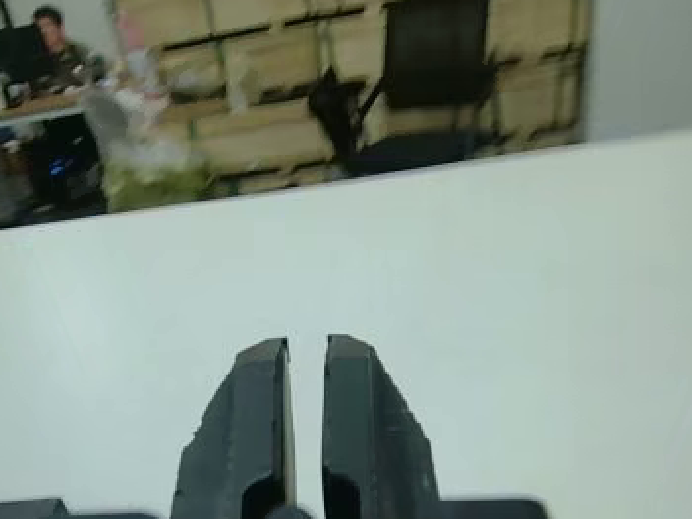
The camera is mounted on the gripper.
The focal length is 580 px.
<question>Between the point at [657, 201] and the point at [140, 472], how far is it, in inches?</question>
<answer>16.7 in</answer>
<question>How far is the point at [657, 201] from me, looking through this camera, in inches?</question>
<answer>18.9 in</answer>
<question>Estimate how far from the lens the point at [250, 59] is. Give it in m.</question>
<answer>2.597 m</answer>
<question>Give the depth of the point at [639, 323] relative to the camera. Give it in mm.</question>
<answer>315 mm</answer>
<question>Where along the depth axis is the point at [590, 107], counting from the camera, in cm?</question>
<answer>222.8 cm</answer>
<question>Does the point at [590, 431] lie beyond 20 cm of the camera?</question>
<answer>yes</answer>
